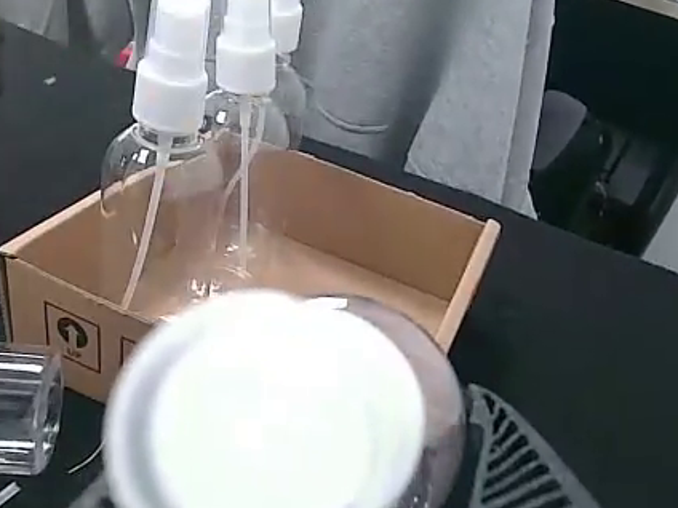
Work out how far the surface at (330, 10) is from the surface at (232, 21). I need it in cm. Roughly is fine. Number only. 43
Give the 3D distance separating the surface at (23, 150) and the surface at (21, 432). I need it in cm. Roughly is fine. Number only. 21
depth of the surface at (330, 10)
I need it in cm. Roughly is fine. Number only. 67
Give me the depth of the surface at (510, 486). I need it in cm. Roughly is fine. Number only. 10
What's the distance to the surface at (167, 27) from the camera position (cm)? Roughly is fine. Number only. 22
What is the distance between the camera and the surface at (21, 432) (cm)? Roughly is fine. Number only. 23
Camera-to-surface at (227, 47) range (cm)? Roughly is fine. Number only. 27
what's the real distance the surface at (510, 486) to the surface at (227, 47)
I need it in cm. Roughly is fine. Number only. 21
